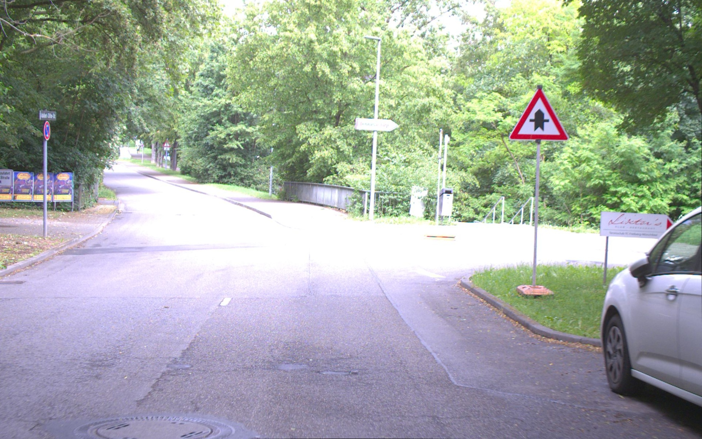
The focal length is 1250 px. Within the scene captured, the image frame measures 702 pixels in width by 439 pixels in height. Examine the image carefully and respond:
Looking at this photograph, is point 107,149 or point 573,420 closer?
point 573,420

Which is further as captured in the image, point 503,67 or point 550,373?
point 503,67

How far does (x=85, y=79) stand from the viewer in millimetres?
42887

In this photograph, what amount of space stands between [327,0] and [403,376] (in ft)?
157

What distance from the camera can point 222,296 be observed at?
1727 cm

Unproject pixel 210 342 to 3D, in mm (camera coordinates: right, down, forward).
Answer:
(-1342, 1228, 12145)

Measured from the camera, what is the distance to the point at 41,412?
26.9 ft

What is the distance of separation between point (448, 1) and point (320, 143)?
20.3 metres

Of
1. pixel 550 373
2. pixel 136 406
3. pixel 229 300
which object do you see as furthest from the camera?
pixel 229 300

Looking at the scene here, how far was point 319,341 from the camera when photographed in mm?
12364

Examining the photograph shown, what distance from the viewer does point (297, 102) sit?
204ft

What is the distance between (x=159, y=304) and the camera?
15.8m

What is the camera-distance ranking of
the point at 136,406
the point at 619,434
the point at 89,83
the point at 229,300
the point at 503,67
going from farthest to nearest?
the point at 503,67 → the point at 89,83 → the point at 229,300 → the point at 136,406 → the point at 619,434

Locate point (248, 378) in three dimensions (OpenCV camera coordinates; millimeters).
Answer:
(-792, 1274, 9846)

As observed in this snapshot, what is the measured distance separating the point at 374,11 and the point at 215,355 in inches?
1964

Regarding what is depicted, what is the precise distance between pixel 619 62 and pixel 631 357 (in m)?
12.2

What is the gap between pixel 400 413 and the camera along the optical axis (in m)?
8.45

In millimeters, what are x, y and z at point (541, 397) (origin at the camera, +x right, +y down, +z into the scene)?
(1413, 1329, 9174)

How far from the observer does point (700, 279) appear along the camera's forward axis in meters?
7.80

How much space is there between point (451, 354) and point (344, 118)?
51334mm

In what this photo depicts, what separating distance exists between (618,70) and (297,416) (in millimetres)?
13807

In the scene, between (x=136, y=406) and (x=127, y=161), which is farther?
(x=127, y=161)

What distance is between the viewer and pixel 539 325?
13759 mm
